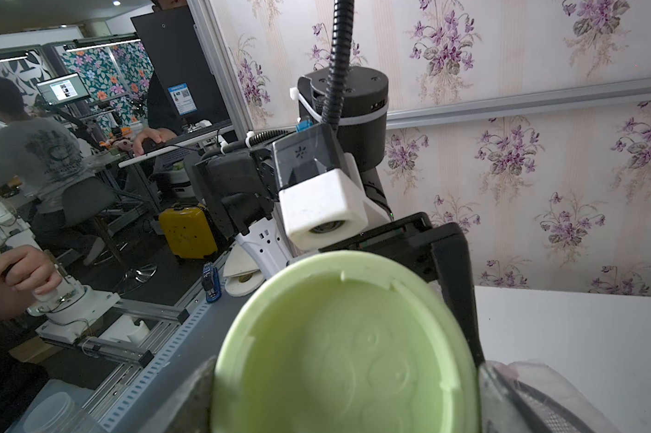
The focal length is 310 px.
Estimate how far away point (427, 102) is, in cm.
61.9
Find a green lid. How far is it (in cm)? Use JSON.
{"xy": [346, 388], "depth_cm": 9.2}
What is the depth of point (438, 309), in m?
0.09
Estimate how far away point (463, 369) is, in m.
0.08
